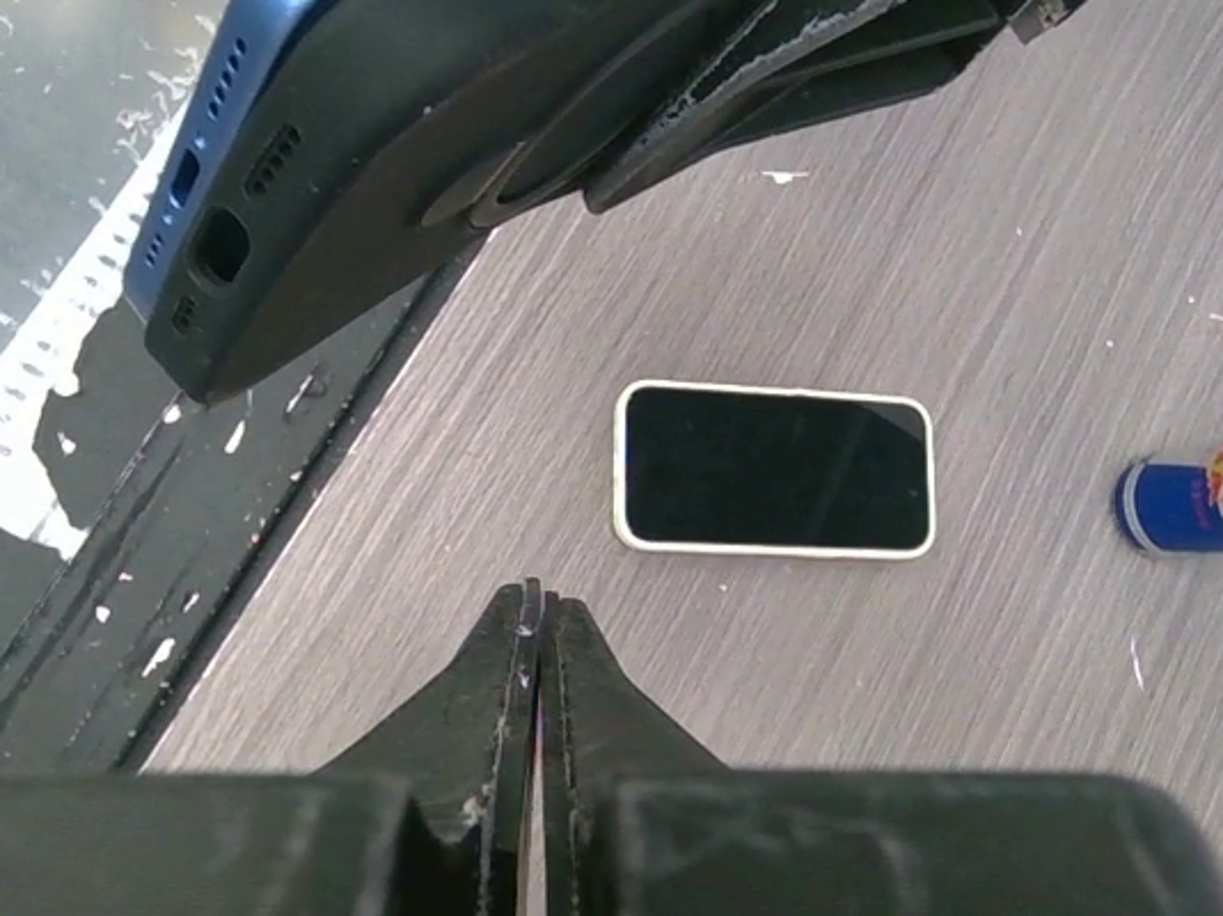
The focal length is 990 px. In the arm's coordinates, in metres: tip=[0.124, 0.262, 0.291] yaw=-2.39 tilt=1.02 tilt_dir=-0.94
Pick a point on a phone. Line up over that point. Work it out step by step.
Phone: at (756, 470)
Spot straight below the gripper: (416, 619)
Error right in the picture ≈ 0.150 m
Error up in the picture ≈ 0.068 m
Picture right, in the arm's axes = (cos(yaw), sin(yaw)) = (cos(-2.39), sin(-2.39)) = (-0.731, -0.683)
Picture up, in the arm's axes = (-sin(yaw), cos(yaw)) = (0.683, -0.731)
Move = error right · picture right + error up · picture up = 0.150 · (-0.731, -0.683) + 0.068 · (0.683, -0.731) = (-0.063, -0.152) m
New position = tip + move = (0.124, 0.262) + (-0.063, -0.152) = (0.061, 0.110) m
Length of the move = √((-0.063)² + (-0.152)²) = 0.165 m
Already lined up (within 0.02 m)? 0.165 ≥ 0.02, so no
